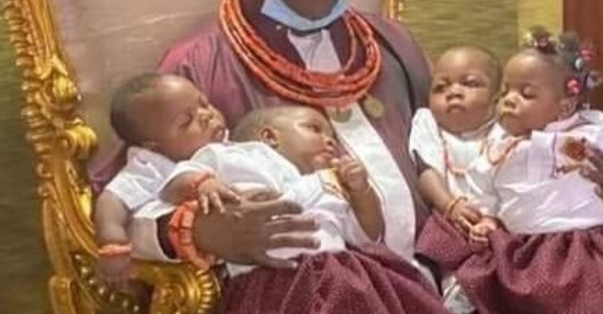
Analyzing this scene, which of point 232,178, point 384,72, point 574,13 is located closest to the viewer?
point 232,178

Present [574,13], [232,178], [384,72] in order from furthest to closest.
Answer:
[574,13]
[384,72]
[232,178]

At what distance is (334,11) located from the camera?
2.47 metres

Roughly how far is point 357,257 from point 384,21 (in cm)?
63

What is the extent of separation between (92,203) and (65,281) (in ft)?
0.55

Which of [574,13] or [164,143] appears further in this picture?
[574,13]

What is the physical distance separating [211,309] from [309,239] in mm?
160

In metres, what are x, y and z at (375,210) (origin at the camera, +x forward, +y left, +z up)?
(2.31, -0.11, -0.08)

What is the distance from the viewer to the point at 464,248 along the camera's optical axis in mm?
2404

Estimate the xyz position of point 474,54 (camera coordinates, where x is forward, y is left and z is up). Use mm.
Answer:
(2479, -272, 160)

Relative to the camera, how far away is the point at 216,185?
211cm

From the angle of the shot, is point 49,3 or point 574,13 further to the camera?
point 574,13

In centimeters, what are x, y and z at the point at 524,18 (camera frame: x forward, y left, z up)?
(327, -46, 29)

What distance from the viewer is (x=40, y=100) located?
7.81 feet

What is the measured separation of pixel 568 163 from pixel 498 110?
0.14 metres

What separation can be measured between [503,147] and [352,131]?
0.77 ft

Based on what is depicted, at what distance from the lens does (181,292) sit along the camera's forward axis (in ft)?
6.93

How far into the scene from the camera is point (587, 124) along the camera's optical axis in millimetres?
2421

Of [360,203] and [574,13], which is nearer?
[360,203]

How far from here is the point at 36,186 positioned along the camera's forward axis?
2765mm

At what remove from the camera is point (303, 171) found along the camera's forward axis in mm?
2229

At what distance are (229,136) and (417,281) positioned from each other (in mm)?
347

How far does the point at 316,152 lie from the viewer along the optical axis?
87.9 inches
